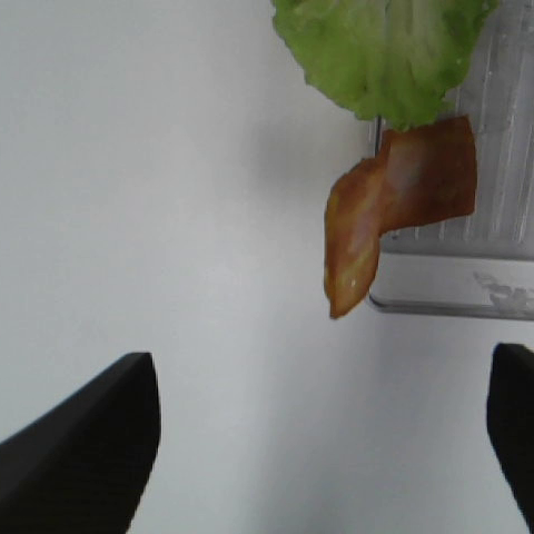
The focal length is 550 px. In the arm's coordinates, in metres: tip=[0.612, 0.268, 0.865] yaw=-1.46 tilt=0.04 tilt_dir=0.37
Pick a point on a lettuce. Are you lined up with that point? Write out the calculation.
Lettuce: at (383, 50)
Where the gripper would land: (318, 303)
Error right in the picture ≈ 0.020 m
Error up in the picture ≈ 0.071 m
Picture right, in the arm's axes = (cos(yaw), sin(yaw)) = (cos(-1.46), sin(-1.46)) = (0.111, -0.994)
Picture up, in the arm's axes = (-sin(yaw), cos(yaw)) = (0.994, 0.111)
Move = error right · picture right + error up · picture up = 0.020 · (0.111, -0.994) + 0.071 · (0.994, 0.111) = (0.073, -0.012) m
New position = tip + move = (0.612, 0.268) + (0.073, -0.012) = (0.685, 0.256) m
Length of the move = √(0.073² + (-0.012)²) = 0.074 m
Lined up (within 0.02 m)? 0.074 ≥ 0.02, so no
